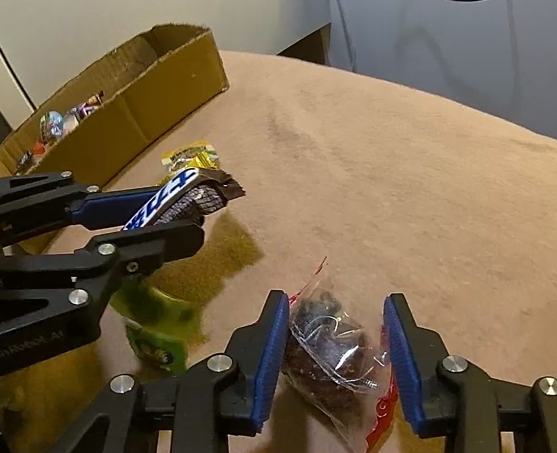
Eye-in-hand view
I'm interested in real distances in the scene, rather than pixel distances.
Quick check: how far is the point at (446, 336) from the point at (321, 311)? Tell me briefly. Answer: About 59 millimetres apart.
What's the camera's distance to the point at (163, 417)? Answer in a sentence. Answer: That's 69 millimetres.
Distance of the point at (243, 181) from the lens? Answer in a sentence. Answer: It's 215 millimetres away.
